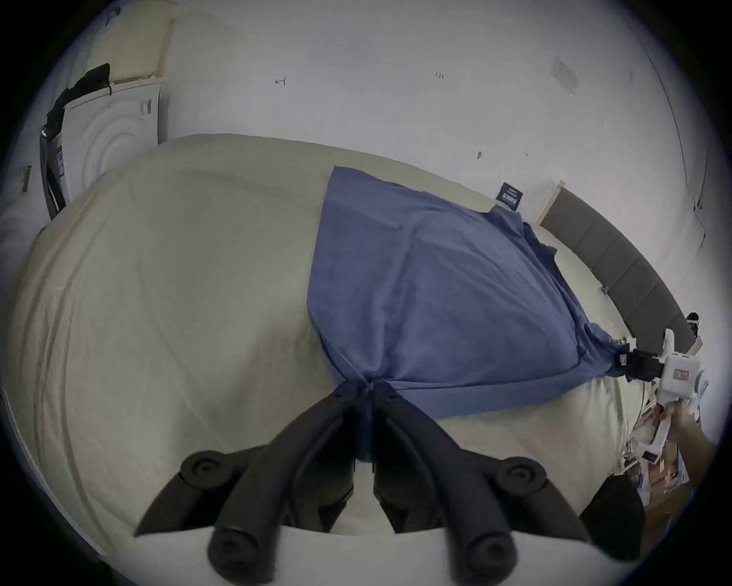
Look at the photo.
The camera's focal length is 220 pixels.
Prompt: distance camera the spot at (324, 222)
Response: ~10.2 inches

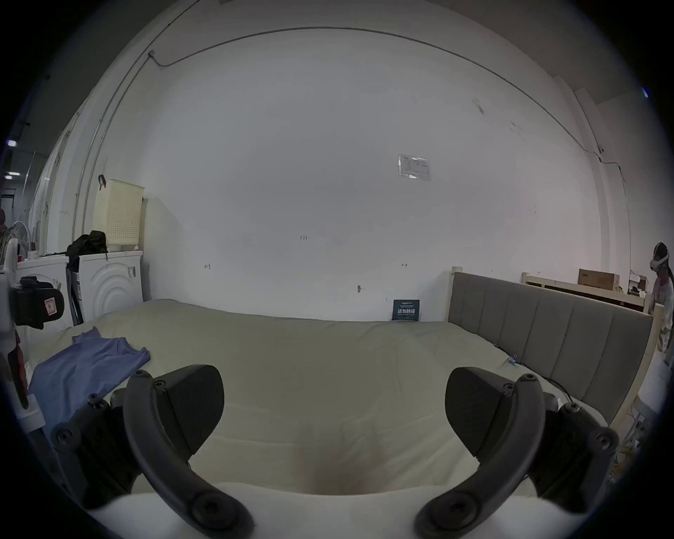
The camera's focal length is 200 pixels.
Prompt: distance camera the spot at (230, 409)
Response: ~13.9 inches

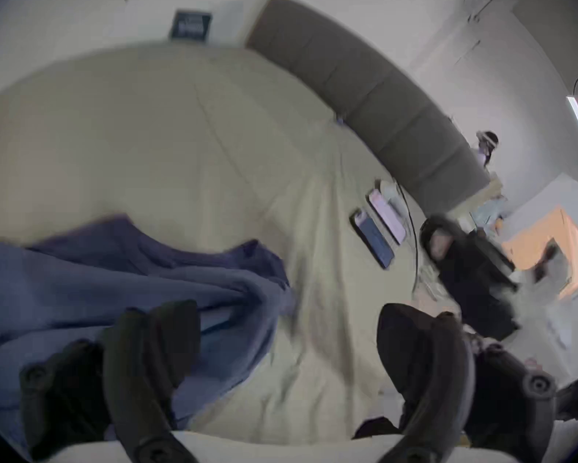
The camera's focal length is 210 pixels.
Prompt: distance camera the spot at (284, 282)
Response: ~11.9 inches

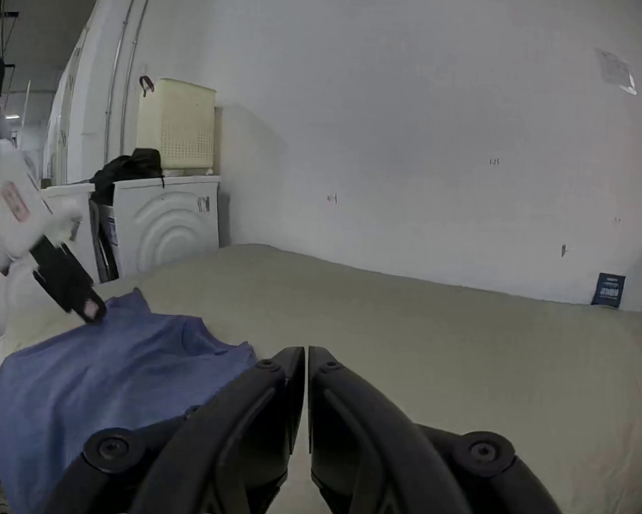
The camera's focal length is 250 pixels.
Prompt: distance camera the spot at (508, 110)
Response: ~25.7 inches

